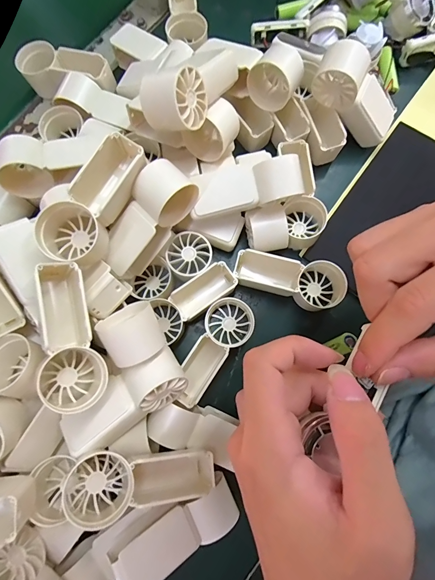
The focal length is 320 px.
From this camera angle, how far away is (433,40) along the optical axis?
31.1 cm

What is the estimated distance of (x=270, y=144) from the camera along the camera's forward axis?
317 mm

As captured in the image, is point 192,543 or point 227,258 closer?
point 192,543

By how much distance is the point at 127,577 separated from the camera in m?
0.201

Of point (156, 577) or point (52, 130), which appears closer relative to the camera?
point (156, 577)

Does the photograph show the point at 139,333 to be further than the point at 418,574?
No

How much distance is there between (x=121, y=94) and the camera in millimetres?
311

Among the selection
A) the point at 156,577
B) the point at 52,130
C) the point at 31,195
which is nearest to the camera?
the point at 156,577

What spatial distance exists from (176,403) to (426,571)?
24.1 cm

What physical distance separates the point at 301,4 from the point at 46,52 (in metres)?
0.267

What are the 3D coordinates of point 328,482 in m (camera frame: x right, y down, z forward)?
(0.048, 0.083, 0.137)

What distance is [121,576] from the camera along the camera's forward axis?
20.0 centimetres

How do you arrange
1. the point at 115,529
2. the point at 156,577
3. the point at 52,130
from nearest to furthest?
1. the point at 156,577
2. the point at 115,529
3. the point at 52,130

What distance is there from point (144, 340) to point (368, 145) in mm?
280

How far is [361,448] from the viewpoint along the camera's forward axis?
129mm

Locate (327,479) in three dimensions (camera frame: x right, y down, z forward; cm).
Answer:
(4.8, 8.2, 13.8)

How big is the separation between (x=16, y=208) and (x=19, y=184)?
0.027 m

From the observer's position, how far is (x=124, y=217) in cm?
24.0

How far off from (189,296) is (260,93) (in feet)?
0.639

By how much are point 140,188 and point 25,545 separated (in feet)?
0.839

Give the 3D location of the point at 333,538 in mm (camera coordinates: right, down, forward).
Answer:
(45, 96, 123)

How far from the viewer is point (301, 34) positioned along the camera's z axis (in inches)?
12.57

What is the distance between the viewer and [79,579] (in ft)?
0.736
